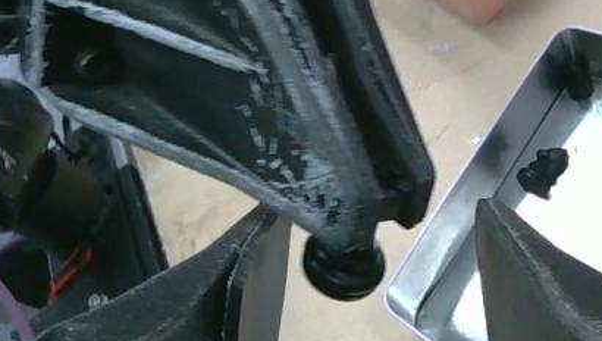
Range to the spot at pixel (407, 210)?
12.0 centimetres
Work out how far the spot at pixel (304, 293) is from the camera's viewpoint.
40.7 centimetres
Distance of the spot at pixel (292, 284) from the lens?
41.4 centimetres
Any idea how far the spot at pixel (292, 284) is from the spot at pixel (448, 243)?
11.2 centimetres
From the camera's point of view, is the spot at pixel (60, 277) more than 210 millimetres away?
yes
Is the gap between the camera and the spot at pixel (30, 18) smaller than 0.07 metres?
no
